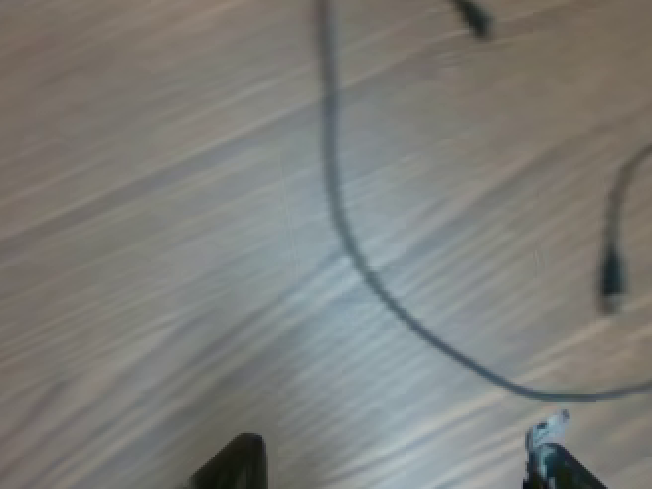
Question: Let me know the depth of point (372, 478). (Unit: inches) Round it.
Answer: 15 inches

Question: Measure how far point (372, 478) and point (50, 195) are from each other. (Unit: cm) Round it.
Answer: 26 centimeters

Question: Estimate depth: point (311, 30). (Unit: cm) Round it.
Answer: 44 centimeters

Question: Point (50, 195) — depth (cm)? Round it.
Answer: 41 centimeters

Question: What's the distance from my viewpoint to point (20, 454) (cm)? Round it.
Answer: 38 centimeters

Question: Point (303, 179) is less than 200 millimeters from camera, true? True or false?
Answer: false

